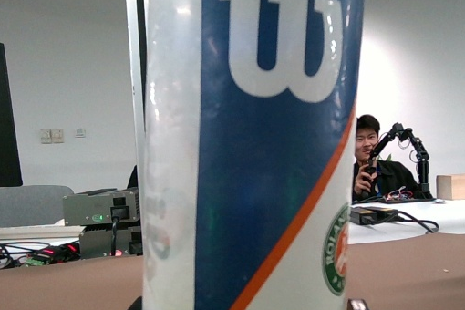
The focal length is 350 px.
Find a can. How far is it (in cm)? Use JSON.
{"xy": [253, 177], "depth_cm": 9.2}
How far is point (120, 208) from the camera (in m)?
0.619
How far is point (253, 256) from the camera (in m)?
0.094
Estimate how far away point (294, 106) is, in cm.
9.2
